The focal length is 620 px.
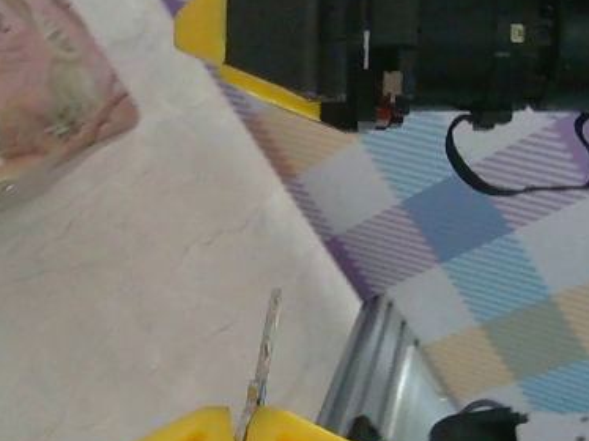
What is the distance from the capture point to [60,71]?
1.021 feet

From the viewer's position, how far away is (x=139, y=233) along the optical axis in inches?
17.27

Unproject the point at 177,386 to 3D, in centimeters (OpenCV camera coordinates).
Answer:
(-7.7, 10.9, 40.2)

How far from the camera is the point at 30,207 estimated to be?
1.202ft

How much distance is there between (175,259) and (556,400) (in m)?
0.53

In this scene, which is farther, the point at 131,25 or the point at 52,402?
the point at 131,25

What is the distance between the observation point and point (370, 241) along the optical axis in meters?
0.75

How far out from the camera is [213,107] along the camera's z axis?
617mm

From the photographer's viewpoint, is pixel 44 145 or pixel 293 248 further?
pixel 293 248

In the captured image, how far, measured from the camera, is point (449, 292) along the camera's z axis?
2.450 ft

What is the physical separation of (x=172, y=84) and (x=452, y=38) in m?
0.37

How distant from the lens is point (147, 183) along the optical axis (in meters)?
0.47

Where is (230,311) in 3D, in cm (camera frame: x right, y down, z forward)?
(-5.1, 7.1, 48.8)

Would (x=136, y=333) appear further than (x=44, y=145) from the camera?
Yes

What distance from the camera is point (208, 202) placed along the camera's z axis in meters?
0.53

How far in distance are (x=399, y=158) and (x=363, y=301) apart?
0.578ft

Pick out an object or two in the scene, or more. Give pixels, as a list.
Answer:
- thin silver key (262, 353)

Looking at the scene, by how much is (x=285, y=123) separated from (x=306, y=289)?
0.21 m
